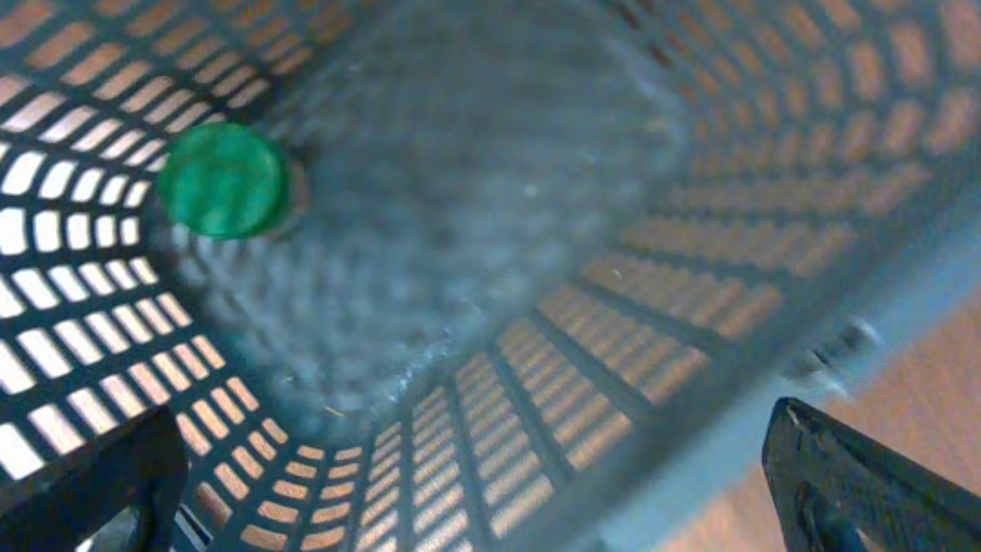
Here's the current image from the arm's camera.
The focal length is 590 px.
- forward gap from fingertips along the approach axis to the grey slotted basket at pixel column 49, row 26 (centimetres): 17
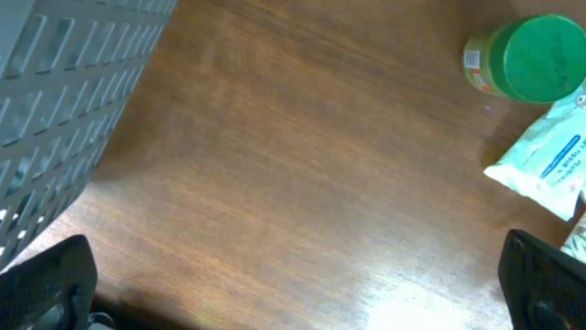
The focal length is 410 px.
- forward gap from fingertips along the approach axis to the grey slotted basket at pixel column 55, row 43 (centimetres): 10
